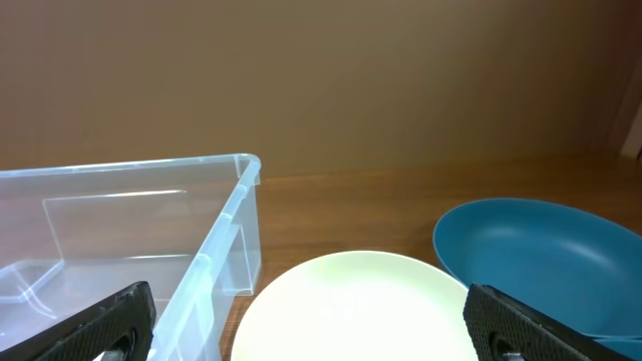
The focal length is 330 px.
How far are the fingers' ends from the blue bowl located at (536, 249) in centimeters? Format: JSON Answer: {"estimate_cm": 38.7}
